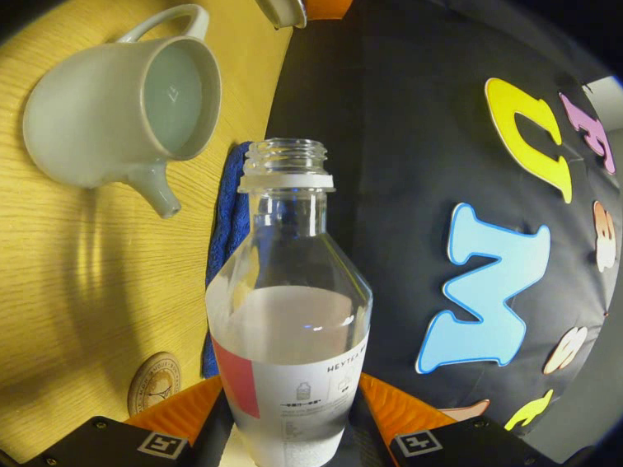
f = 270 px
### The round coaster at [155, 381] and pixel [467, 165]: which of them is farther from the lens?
pixel [467, 165]

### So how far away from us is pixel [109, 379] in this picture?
11.1 centimetres

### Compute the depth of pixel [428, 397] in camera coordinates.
41.2 centimetres

